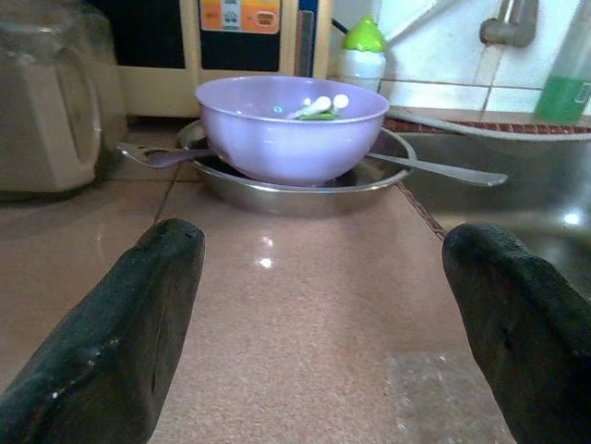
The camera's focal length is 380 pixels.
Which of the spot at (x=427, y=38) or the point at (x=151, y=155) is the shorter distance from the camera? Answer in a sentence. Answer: Depth-wise, of the spot at (x=427, y=38) and the point at (x=151, y=155), the nearer is the point at (x=151, y=155).
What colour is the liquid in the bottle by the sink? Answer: The liquid in the bottle is green.
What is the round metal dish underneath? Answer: The purple bowl.
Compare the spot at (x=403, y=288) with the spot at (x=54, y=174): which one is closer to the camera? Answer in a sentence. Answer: Comparing the spot at (x=403, y=288) and the spot at (x=54, y=174), the smaller distance from the camera belongs to the spot at (x=403, y=288).
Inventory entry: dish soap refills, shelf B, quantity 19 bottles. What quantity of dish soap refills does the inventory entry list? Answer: 19 bottles.
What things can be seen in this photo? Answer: A bowl in a metal dish, metal utensils, a jug-like container with a handle, a bottle, a sink and two dark gripper fingers are in view.
